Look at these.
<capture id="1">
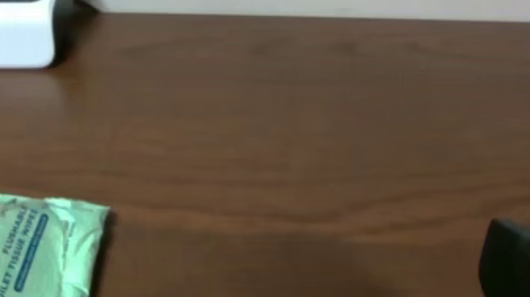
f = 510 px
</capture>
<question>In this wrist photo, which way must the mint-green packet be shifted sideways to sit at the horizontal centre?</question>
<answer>Right.</answer>
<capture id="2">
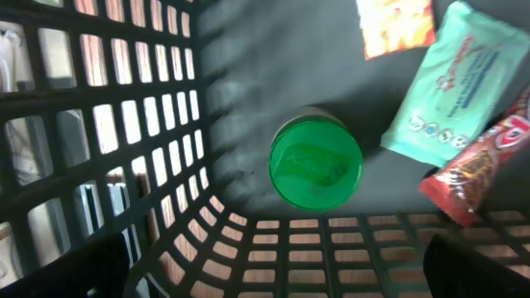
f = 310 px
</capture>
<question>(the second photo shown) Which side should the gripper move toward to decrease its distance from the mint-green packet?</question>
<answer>Right.</answer>
